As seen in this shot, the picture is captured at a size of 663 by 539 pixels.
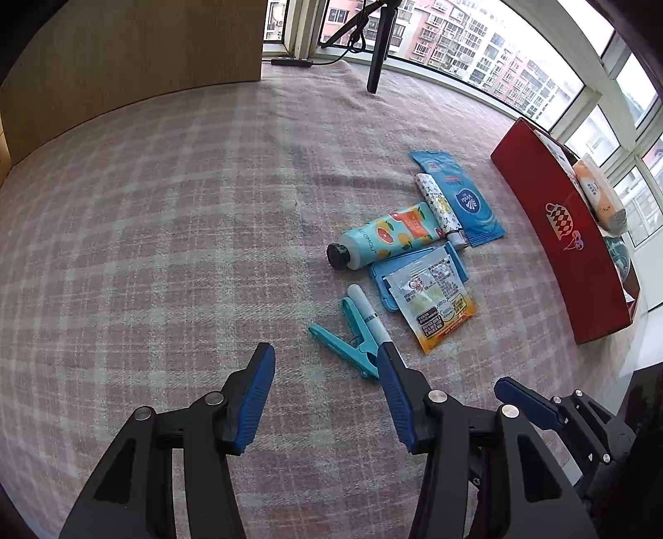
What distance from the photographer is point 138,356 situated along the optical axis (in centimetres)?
12.3

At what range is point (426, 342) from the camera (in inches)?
6.32

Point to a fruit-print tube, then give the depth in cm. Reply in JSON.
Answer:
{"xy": [383, 241], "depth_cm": 16.9}

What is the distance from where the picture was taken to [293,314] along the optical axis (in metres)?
0.155

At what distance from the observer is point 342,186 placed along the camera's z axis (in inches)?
8.11

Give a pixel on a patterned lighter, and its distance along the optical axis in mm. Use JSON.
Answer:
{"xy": [439, 207], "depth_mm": 204}

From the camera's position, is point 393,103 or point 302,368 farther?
point 393,103

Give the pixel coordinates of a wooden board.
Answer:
(137,62)

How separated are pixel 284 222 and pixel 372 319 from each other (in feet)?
0.303

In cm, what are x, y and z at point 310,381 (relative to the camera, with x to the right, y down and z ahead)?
(-1.0, 5.9, 14.1)

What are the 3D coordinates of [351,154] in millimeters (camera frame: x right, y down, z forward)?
(23, -123, 227)

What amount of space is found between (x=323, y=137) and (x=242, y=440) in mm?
255

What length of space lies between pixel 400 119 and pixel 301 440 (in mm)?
362

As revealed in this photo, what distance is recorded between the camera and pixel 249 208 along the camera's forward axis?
0.180m

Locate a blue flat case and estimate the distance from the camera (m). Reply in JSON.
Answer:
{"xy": [389, 266], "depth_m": 0.175}

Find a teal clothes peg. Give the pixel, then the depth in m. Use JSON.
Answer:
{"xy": [346, 346], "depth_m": 0.140}

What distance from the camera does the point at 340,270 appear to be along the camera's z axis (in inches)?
6.77

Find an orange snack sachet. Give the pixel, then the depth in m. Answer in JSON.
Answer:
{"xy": [433, 307], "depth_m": 0.166}

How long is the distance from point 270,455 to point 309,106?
0.337m

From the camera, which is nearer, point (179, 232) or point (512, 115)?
point (179, 232)

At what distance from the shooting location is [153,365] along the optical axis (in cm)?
12.4

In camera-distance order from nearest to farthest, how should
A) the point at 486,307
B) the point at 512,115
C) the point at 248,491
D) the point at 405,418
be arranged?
the point at 405,418 → the point at 248,491 → the point at 486,307 → the point at 512,115

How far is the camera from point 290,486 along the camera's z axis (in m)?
0.112
